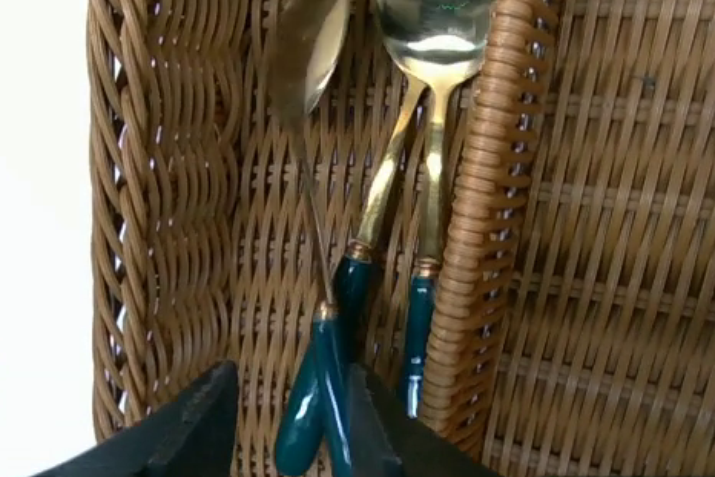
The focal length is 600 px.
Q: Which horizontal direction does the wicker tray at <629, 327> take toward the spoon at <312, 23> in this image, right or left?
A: Left
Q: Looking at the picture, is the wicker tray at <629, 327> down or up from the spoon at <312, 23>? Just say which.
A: Down
